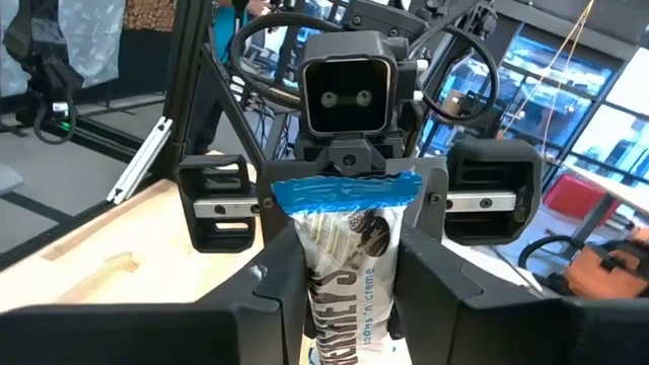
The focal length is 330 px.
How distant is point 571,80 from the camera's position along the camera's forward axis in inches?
155.34

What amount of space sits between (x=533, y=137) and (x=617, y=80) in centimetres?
105.9

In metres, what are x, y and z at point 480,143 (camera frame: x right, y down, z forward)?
(0.079, -0.018, 0.165)

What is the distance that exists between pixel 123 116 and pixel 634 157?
223.90 inches

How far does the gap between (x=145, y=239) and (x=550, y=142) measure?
4907mm

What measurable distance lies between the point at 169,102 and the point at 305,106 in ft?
1.398

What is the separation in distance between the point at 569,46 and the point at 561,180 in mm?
1642

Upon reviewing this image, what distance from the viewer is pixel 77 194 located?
0.460 meters

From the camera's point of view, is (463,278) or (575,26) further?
(575,26)

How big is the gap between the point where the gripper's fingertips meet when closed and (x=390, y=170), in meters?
0.052

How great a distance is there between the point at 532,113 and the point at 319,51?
4.801 m

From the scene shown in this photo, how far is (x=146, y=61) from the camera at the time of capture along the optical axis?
9.986ft

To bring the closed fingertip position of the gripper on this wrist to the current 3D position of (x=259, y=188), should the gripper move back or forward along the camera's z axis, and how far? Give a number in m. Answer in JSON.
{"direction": "forward", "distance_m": 0.049}

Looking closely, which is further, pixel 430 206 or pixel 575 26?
pixel 575 26

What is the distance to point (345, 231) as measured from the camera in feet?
0.267

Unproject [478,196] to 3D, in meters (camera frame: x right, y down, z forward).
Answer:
(0.080, 0.008, 0.169)

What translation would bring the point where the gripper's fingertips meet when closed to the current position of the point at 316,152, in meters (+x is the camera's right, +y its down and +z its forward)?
(-0.014, -0.033, 0.070)

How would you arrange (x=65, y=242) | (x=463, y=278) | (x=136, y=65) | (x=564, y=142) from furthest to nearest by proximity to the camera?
1. (x=564, y=142)
2. (x=136, y=65)
3. (x=65, y=242)
4. (x=463, y=278)

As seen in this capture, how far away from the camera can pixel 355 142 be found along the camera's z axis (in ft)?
0.576

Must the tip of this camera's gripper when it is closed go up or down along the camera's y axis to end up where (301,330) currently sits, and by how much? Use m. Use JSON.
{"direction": "down", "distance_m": 0.018}

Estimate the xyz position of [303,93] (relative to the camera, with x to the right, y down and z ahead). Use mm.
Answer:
(-10, -44, 167)

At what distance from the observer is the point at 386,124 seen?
178 millimetres

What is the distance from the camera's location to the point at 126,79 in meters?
2.905

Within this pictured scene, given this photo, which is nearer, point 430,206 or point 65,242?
point 430,206

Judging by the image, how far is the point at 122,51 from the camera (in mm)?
2731

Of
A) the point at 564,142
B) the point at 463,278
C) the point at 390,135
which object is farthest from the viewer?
the point at 564,142

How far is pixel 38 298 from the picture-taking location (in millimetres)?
306
